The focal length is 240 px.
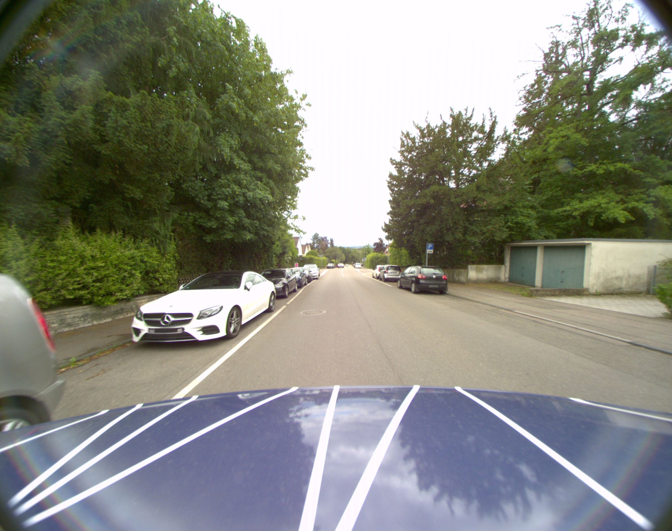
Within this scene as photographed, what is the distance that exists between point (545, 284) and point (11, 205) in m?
19.5

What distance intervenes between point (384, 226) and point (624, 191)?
51.5 ft

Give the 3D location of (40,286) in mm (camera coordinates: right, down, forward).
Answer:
(-5973, 377, 4743)

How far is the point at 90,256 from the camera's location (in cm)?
563

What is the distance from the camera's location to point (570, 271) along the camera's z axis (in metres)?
11.5

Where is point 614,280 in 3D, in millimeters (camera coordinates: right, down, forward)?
(12230, 562, 10423)

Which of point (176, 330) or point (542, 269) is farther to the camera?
point (542, 269)

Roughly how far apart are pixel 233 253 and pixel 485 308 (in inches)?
515

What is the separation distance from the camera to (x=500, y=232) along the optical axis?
14.1 metres

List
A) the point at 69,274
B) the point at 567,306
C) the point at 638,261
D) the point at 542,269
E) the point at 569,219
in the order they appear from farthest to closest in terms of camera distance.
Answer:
the point at 569,219
the point at 542,269
the point at 638,261
the point at 567,306
the point at 69,274

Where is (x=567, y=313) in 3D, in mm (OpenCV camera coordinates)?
(7529, 1490, 7717)

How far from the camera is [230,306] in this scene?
5.10m

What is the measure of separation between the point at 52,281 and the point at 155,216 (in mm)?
4386

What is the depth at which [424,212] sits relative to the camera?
18480 mm

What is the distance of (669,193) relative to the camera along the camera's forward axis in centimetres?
1156

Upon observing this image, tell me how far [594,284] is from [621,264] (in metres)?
1.38

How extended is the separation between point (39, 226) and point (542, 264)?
62.5 ft

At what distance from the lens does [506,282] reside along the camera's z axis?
51.4 feet

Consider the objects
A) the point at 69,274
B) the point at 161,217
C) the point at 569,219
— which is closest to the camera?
the point at 69,274

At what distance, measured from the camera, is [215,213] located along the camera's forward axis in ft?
31.6

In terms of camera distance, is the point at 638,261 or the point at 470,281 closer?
the point at 638,261

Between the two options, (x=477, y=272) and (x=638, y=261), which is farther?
(x=477, y=272)

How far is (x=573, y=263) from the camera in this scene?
37.3 feet
